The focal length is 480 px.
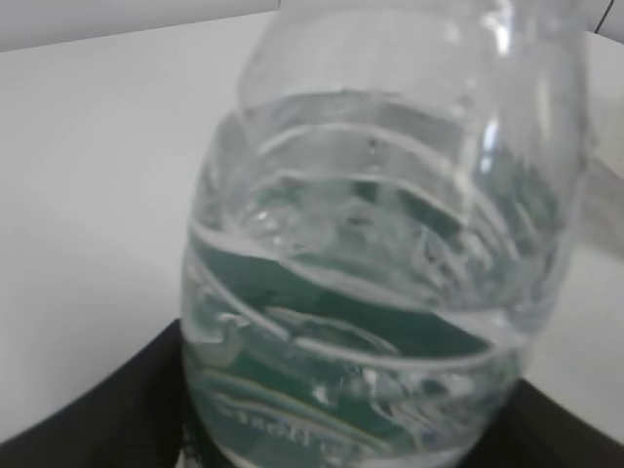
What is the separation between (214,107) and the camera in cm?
30.2

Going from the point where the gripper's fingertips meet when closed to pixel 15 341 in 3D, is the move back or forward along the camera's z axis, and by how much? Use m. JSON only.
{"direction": "forward", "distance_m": 0.037}

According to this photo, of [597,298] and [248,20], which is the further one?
[248,20]

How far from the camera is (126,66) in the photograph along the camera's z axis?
1.013 ft

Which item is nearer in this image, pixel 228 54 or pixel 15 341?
pixel 15 341

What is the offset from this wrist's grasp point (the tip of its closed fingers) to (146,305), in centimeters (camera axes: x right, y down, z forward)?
(-6.6, 0.0, 6.1)

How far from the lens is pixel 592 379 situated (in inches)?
8.19

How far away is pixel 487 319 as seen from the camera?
224mm

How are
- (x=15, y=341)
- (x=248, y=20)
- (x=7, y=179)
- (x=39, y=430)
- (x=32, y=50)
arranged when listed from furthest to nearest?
(x=248, y=20)
(x=32, y=50)
(x=7, y=179)
(x=15, y=341)
(x=39, y=430)

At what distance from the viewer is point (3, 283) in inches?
6.76

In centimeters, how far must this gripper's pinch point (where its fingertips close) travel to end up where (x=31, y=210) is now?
14.8

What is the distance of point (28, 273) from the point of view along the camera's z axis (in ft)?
0.582

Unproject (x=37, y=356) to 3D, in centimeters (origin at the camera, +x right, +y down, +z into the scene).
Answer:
(-9.0, 4.4, 15.6)

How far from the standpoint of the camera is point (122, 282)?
186mm

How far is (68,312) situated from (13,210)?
0.058m

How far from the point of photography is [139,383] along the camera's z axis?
0.097 meters

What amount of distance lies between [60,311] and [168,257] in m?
0.045

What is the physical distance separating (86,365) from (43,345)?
0.016m

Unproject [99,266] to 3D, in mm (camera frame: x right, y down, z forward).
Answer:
(-84, 18, 188)

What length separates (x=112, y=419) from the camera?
87 mm

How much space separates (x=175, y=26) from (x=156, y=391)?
33.6 cm

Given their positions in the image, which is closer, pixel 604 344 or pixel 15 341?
pixel 15 341

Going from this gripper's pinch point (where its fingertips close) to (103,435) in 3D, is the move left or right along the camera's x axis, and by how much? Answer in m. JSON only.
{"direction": "left", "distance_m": 0.039}

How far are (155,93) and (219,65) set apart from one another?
0.069 metres

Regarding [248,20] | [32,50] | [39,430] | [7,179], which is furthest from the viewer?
[248,20]

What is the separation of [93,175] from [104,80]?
0.304ft

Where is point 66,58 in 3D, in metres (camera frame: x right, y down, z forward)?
(-0.152, -0.099, 0.295)
